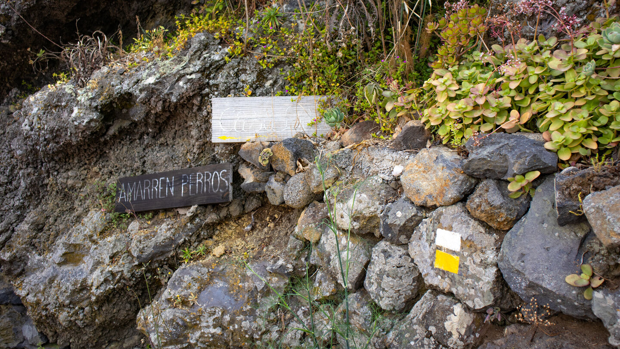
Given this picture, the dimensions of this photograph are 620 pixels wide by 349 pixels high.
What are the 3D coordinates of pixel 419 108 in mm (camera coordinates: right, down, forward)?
(665, -400, 2102)

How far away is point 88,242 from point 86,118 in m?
1.16

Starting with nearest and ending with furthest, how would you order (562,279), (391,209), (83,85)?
1. (562,279)
2. (391,209)
3. (83,85)

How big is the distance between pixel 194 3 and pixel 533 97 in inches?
131

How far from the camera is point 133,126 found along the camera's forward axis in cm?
342

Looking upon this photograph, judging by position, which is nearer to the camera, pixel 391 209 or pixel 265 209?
pixel 391 209

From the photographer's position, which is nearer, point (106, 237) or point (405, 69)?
point (405, 69)

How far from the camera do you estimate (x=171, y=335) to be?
8.29ft

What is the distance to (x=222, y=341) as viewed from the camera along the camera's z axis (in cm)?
243

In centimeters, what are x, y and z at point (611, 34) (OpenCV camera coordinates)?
(126, -59, 144)

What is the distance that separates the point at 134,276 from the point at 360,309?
77.9 inches

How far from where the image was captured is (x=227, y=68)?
3.00m

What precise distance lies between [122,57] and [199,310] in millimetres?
2708

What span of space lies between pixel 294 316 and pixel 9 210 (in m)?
3.44

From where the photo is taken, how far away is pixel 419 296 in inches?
74.7

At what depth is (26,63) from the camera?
13.4 ft

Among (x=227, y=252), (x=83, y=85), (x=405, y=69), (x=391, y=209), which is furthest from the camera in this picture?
(x=83, y=85)

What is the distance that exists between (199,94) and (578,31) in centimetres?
264

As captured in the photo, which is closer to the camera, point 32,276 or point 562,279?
point 562,279

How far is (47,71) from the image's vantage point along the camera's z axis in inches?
165

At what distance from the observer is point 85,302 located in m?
2.96

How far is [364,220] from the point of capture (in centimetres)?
207

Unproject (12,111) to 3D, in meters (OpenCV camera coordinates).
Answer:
(-3.45, -0.73, 4.00)
